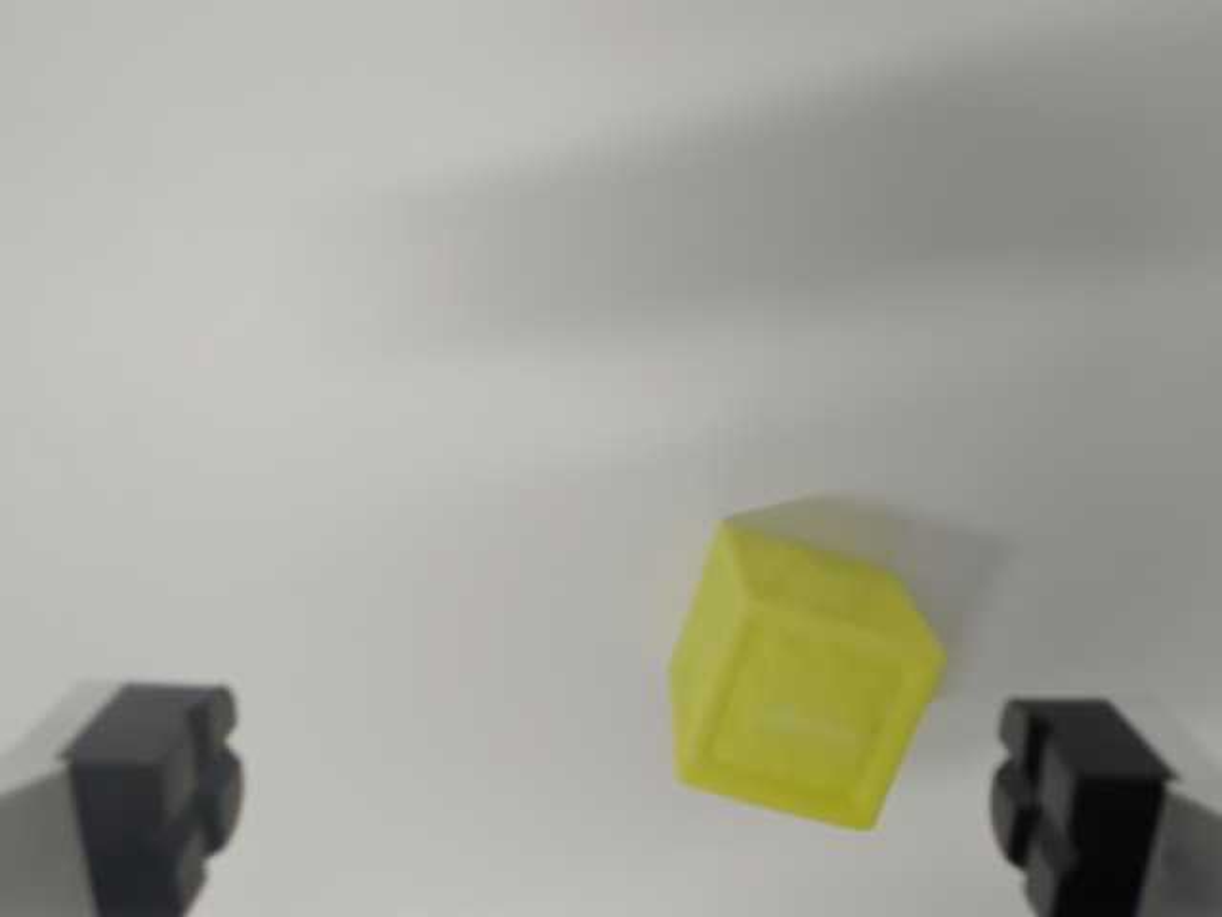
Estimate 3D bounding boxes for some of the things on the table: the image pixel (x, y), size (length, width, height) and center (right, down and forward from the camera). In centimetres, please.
1. yellow cube: [802, 679], [5.8, 5.7, 5.4], [5.0, 5.7, 27.2] cm

